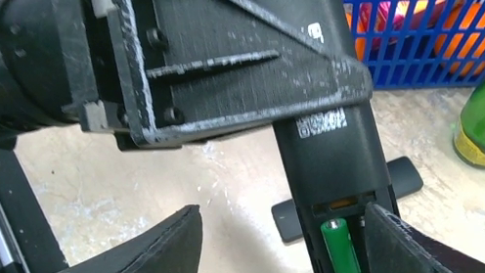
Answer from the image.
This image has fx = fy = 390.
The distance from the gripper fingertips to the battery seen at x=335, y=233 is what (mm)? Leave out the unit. 22
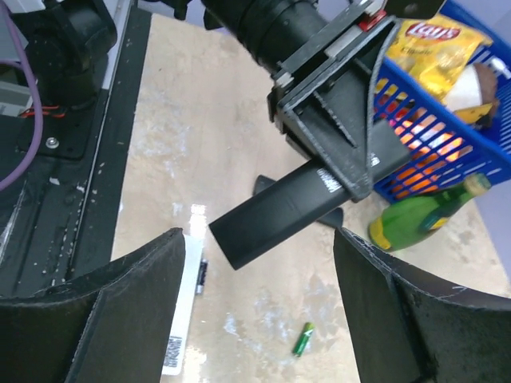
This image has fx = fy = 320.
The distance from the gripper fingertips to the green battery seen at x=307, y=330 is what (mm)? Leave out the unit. 290
